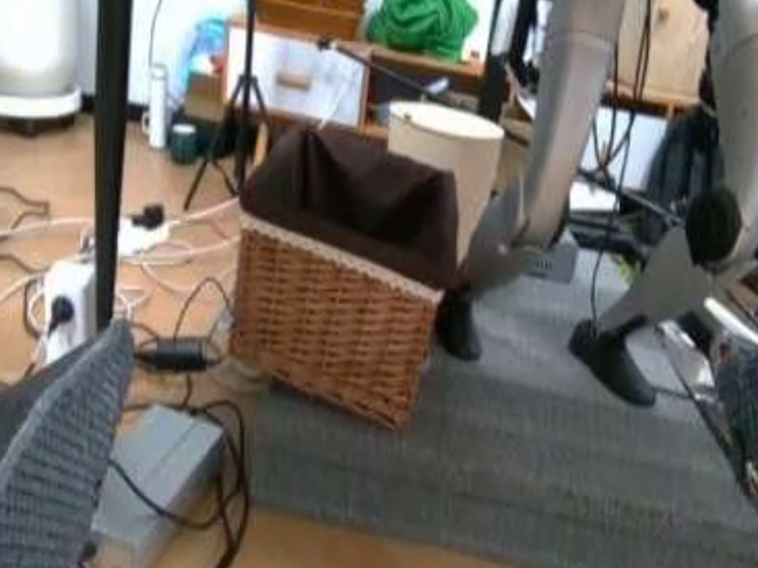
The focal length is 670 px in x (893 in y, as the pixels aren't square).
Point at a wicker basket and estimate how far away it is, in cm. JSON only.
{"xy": [335, 325], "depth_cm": 98.6}
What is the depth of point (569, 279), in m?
1.620
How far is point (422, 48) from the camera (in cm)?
222.1
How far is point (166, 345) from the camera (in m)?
1.296
